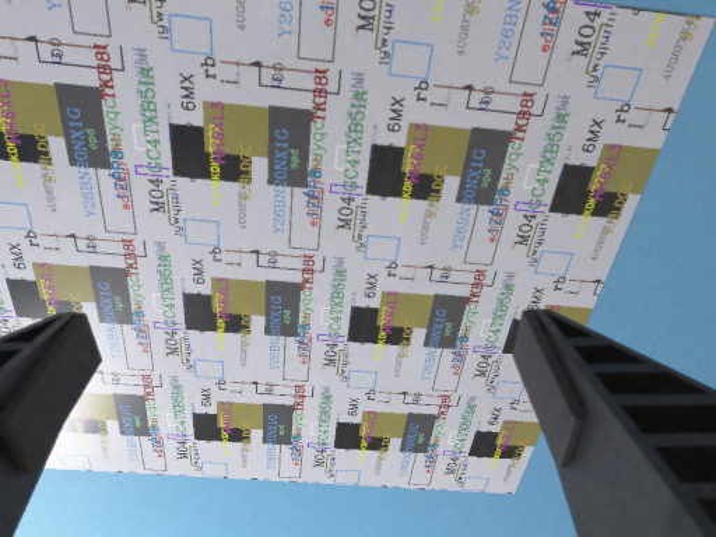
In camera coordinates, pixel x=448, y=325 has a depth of 19.5 cm.
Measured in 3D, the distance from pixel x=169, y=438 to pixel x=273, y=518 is 7.2 cm.
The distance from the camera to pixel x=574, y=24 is 14.2 cm.
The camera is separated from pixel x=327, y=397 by 21.4 cm.
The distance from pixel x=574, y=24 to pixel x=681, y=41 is 3.2 cm.
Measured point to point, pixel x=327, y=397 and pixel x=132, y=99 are 13.3 cm apart.
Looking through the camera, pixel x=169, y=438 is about 22.5 cm away.
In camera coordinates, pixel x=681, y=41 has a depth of 14.4 cm.
